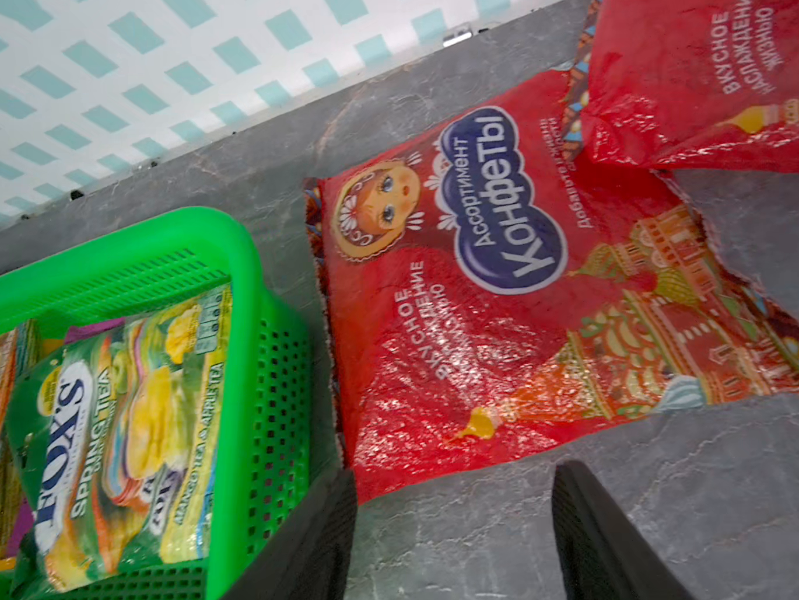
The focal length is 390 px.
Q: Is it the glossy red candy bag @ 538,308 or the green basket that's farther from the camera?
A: green basket
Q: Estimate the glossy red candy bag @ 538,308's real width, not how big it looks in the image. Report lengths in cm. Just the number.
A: 21.8
